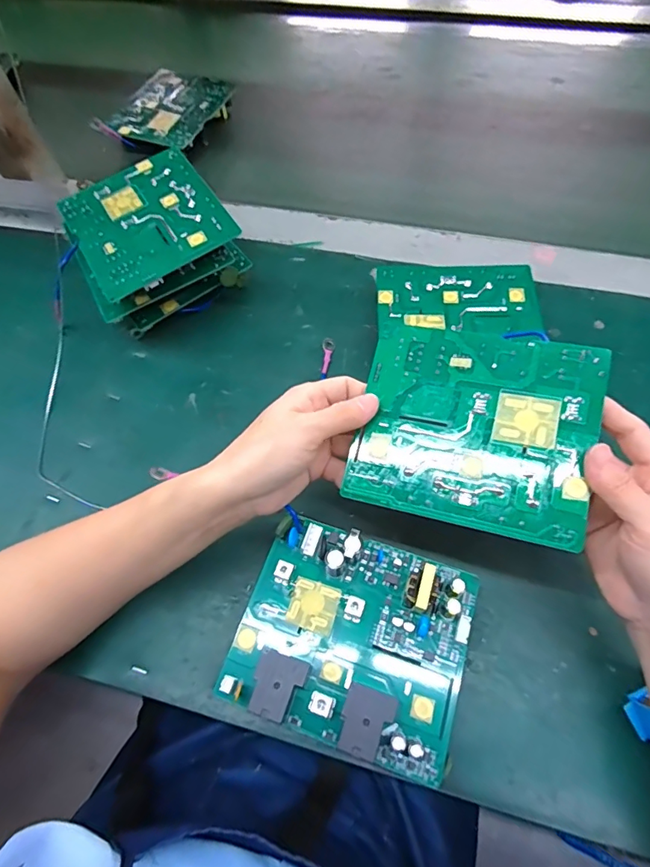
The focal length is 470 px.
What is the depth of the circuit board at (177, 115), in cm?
56.5
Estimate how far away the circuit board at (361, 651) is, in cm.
27.5
